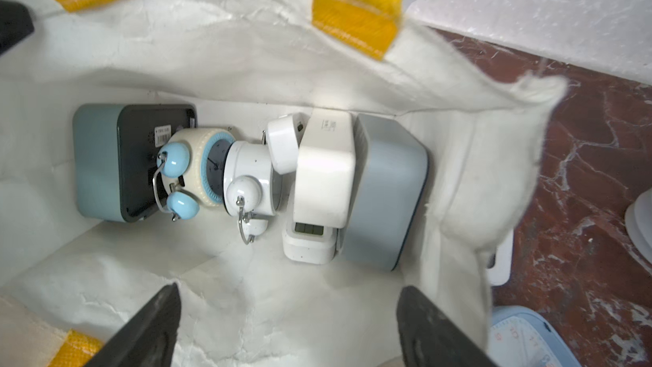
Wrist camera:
> Would pushing the grey-blue square clock located at (388, 193) to the right, as seen from the camera, move it toward the white twin-bell clock located at (248, 167)?
no
> When passing the white twin-bell clock located at (248, 167) over to the dark-backed teal clock located at (100, 160), does the object travel leftward in the photo?
yes
> If a box is put right beside the dark-backed teal clock located at (100, 160) on its left-hand side in the picture, is it horizontally closer to the grey-blue square clock located at (388, 193) than the dark-backed teal clock located at (100, 160) is?
no
